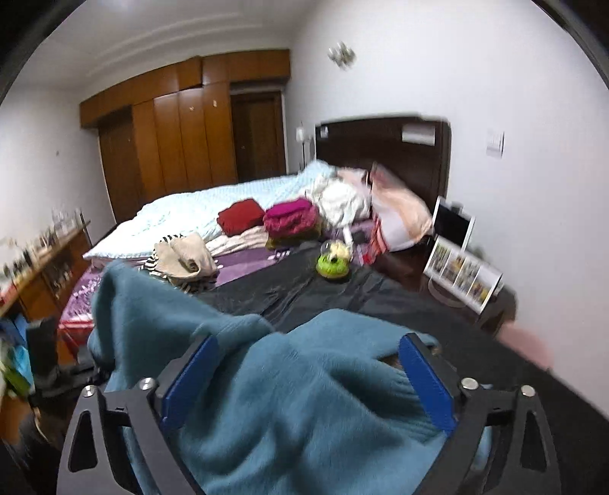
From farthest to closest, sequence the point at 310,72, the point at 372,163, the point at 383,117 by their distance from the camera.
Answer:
the point at 310,72 > the point at 372,163 > the point at 383,117

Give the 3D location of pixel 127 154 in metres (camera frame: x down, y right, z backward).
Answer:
(-1.723, -2.773, -2.481)

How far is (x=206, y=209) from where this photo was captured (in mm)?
1437

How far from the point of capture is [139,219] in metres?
1.399

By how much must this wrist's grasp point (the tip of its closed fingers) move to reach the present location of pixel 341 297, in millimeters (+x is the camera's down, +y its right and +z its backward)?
(18, 58, -284)

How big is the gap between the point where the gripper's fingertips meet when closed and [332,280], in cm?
33.2

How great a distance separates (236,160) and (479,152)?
3606 mm

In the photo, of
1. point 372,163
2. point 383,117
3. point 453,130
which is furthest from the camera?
point 372,163

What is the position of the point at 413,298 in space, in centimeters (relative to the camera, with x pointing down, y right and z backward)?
(5.6, 18.6, -38.6)

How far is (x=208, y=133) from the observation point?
8.556ft

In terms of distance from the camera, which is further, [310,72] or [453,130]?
[310,72]

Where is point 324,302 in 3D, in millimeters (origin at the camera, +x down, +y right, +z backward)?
(61, 28, -406)

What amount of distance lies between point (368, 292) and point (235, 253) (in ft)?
2.517

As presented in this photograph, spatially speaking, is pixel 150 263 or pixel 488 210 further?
pixel 150 263

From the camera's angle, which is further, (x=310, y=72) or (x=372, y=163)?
(x=310, y=72)

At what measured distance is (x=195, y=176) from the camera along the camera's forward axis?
9.295 feet

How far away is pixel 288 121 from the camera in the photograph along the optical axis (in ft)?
10.236

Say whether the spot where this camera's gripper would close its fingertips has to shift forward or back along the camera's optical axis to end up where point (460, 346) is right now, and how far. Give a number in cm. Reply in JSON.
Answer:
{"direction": "forward", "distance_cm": 15.7}

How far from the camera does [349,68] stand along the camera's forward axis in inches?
51.40

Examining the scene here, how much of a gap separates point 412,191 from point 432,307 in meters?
0.912

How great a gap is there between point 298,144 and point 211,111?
133.0cm

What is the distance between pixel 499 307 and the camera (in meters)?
0.590

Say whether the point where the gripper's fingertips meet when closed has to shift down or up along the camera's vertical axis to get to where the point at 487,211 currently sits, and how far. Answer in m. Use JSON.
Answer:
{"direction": "up", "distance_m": 0.255}

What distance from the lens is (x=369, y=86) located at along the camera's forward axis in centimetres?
119.1

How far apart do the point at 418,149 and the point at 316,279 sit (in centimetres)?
94.0

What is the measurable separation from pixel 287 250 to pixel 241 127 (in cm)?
326.5

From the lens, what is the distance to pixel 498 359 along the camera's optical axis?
0.248 meters
